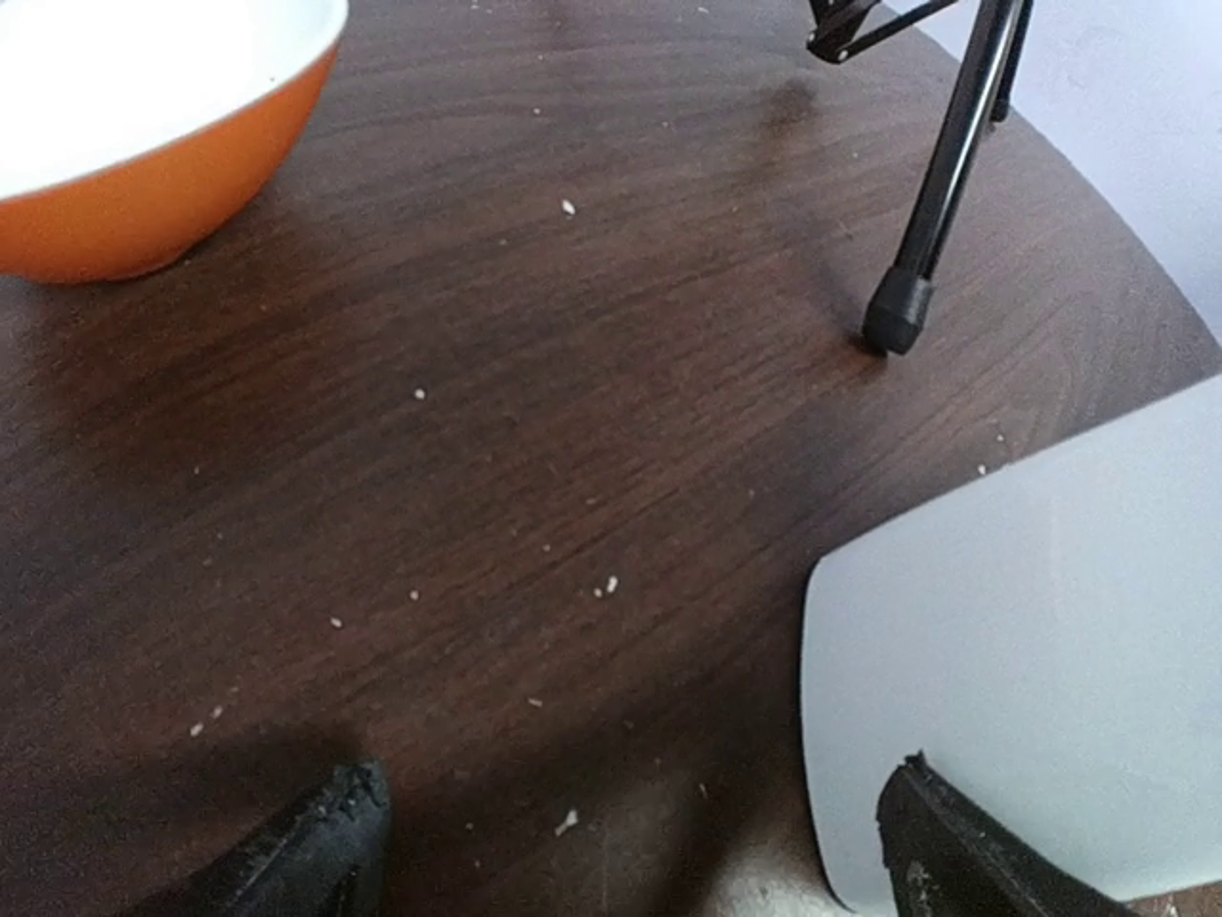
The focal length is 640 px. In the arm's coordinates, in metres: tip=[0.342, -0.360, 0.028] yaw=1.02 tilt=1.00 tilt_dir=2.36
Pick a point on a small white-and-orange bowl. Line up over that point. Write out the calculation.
Small white-and-orange bowl: at (149, 113)
Spot straight below the gripper: (604, 807)
Offset right in the image ≈ -0.144 m
Offset up in the image ≈ 0.148 m
Image right, in the arm's axes = (cos(yaw), sin(yaw)) = (cos(1.02), sin(1.02)) = (0.523, 0.852)
Image up, in the arm's axes = (-sin(yaw), cos(yaw)) = (-0.852, 0.523)
Move = offset right × image right + offset up × image up = -0.144 × (0.523, 0.852) + 0.148 × (-0.852, 0.523) = (-0.201, -0.045) m
New position = tip + move = (0.342, -0.360) + (-0.201, -0.045) = (0.141, -0.405) m
Length of the move = √((-0.201)² + (-0.045)²) = 0.206 m
Already lined up (within 0.02 m)? 0.206 ≥ 0.02, so no
